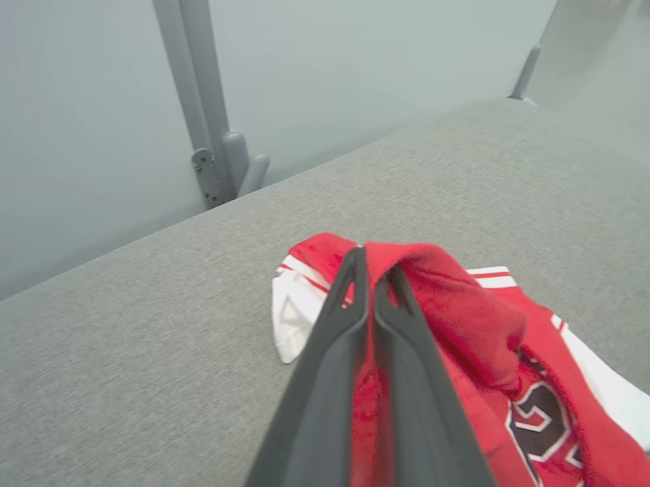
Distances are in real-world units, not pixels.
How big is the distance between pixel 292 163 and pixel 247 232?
1.530ft

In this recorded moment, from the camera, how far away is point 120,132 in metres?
0.548

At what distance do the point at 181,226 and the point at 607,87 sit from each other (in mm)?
1978

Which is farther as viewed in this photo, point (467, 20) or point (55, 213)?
point (467, 20)

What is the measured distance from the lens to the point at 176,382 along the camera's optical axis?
26.9 cm

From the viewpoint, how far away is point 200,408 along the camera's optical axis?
0.258 metres

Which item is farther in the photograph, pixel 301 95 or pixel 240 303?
pixel 301 95

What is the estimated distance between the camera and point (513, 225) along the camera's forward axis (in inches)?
15.06

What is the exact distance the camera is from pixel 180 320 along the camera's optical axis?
0.991 ft

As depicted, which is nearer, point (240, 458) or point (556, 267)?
point (240, 458)

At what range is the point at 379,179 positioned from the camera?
42.8cm

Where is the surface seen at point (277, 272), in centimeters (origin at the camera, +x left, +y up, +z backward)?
(3.7, -2.3, -30.3)

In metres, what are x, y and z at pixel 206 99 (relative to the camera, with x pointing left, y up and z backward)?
(0.187, 0.230, -0.606)

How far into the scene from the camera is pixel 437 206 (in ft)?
1.294

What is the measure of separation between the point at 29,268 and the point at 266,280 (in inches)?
18.79

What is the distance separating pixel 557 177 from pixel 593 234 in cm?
9.6

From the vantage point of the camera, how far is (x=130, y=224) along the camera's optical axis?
0.654m
